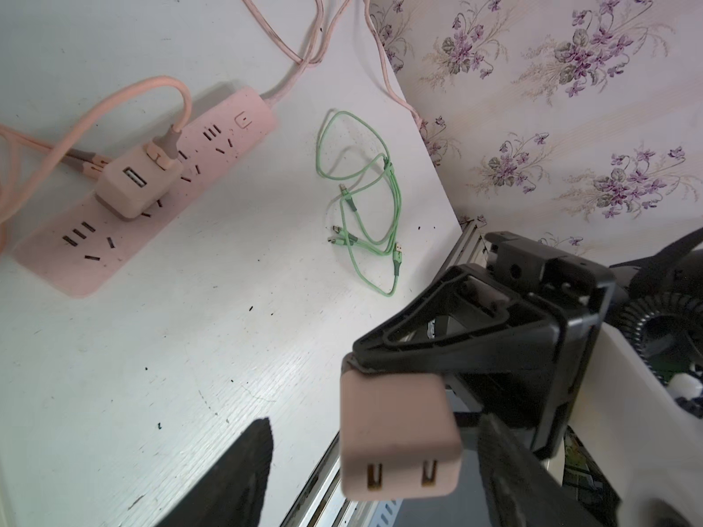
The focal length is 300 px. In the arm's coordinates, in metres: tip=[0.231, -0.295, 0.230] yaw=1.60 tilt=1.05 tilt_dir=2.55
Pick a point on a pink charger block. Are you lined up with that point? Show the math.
Pink charger block: pixel (397, 439)
Going straight down, the gripper lands at: (347, 425)
Offset right in the picture: about 0.010 m
Offset up in the picture: about -0.004 m
Picture right, in the arm's axes = (cos(yaw), sin(yaw)) = (cos(1.60), sin(1.60)) = (-0.029, 1.000)
Picture up, in the arm's axes = (-sin(yaw), cos(yaw)) = (-1.000, -0.029)
Move = offset right * picture right + offset up * picture up = 0.010 * (-0.029, 1.000) + (-0.004) * (-1.000, -0.029) = (0.004, 0.010) m
Goal = tip + move = (0.231, -0.295) + (0.004, 0.010) = (0.235, -0.285) m
Length of the move = sqrt(0.004^2 + 0.010^2) = 0.011 m
Lined up (within 0.02 m)? 0.011 < 0.02, so yes
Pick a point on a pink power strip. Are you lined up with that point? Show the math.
Pink power strip: pixel (72, 263)
Going straight down, the gripper lands at: (347, 425)
Offset right in the picture: about -0.083 m
Offset up in the picture: about 0.076 m
Picture right, in the arm's axes = (cos(yaw), sin(yaw)) = (cos(1.60), sin(1.60)) = (-0.029, 1.000)
Picture up, in the arm's axes = (-sin(yaw), cos(yaw)) = (-1.000, -0.029)
Move = offset right * picture right + offset up * picture up = -0.083 * (-0.029, 1.000) + 0.076 * (-1.000, -0.029) = (-0.074, -0.085) m
Goal = tip + move = (0.231, -0.295) + (-0.074, -0.085) = (0.157, -0.380) m
Length of the move = sqrt((-0.074)^2 + (-0.085)^2) = 0.113 m
Lined up (within 0.02 m)? 0.113 >= 0.02, so no
